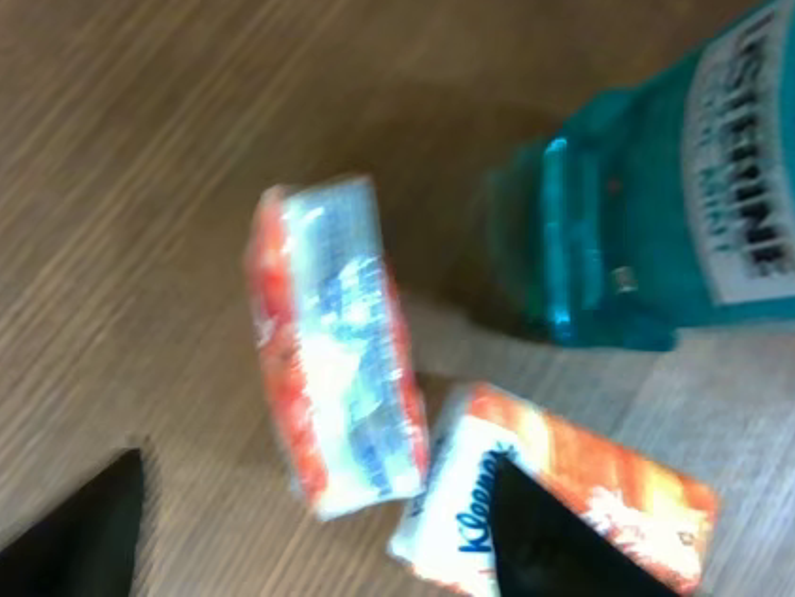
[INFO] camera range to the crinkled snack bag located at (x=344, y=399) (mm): 134
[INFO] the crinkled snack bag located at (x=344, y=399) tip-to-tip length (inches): 3
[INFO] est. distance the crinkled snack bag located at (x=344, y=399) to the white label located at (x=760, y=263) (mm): 85
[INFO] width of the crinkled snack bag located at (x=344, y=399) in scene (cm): 3
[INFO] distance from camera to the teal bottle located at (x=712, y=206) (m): 0.12
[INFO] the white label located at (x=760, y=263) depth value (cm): 11
